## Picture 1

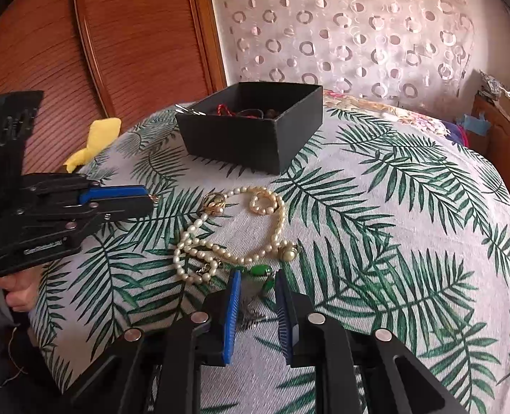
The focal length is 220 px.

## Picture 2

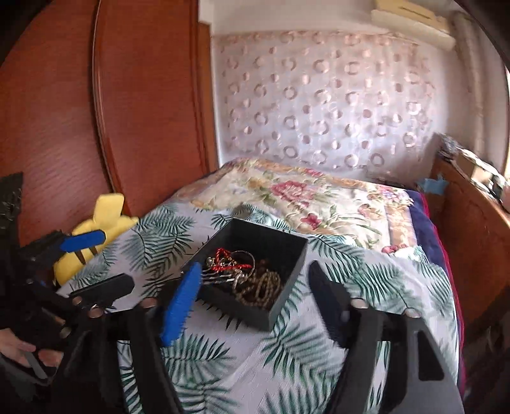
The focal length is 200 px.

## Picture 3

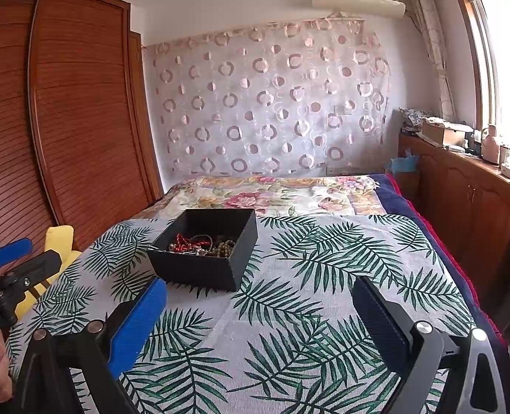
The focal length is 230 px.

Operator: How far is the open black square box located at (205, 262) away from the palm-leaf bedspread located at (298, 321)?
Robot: 5.0 in.
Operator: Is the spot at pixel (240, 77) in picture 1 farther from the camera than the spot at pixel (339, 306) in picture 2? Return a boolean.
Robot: True
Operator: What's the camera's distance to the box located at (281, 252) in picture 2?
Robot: 11.2 in.
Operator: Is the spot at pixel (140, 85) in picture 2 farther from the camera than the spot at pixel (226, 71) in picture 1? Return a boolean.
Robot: False
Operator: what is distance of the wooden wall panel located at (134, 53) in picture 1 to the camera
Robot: 27.9 in.
